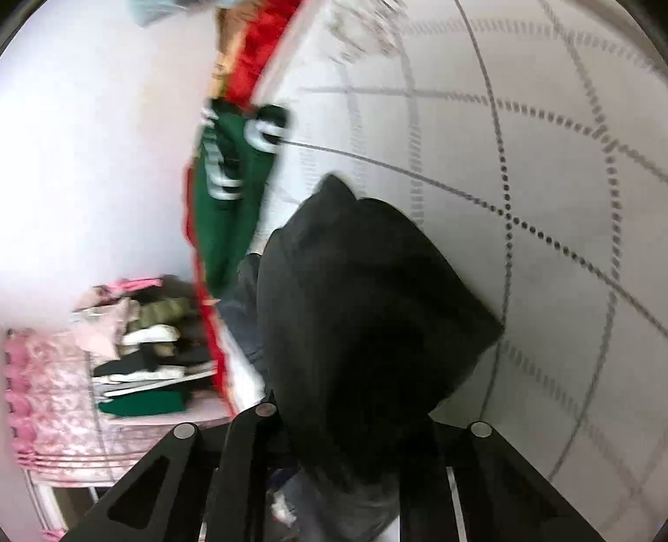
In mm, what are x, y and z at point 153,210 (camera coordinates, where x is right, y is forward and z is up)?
(-847, 1039, 296)

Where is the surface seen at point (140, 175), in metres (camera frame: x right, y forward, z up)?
(-0.819, 0.874, 0.423)

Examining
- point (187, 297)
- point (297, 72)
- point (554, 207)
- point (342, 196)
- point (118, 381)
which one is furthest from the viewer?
point (187, 297)

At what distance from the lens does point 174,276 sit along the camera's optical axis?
1425 millimetres

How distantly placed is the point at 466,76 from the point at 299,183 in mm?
156

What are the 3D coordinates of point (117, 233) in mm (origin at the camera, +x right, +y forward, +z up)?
(-1068, 1004, 206)

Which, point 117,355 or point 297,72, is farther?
point 117,355

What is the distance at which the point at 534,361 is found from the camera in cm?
8.0

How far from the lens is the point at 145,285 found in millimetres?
1361

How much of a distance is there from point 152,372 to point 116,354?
262 mm

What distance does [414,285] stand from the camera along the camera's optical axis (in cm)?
10.8

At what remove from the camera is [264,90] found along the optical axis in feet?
0.918

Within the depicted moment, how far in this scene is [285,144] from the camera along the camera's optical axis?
23.2cm

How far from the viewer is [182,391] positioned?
50.70 inches

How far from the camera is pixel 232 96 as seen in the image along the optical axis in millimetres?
432

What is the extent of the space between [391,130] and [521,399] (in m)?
0.146

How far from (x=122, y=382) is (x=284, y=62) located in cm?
173.7

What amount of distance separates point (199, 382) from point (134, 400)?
1.590 feet

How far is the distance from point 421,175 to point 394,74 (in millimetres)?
68

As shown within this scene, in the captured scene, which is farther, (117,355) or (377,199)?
(117,355)

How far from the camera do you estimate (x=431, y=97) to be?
0.106 m

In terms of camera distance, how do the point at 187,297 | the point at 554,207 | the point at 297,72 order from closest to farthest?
the point at 554,207 < the point at 297,72 < the point at 187,297

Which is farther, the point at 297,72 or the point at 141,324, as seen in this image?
the point at 141,324
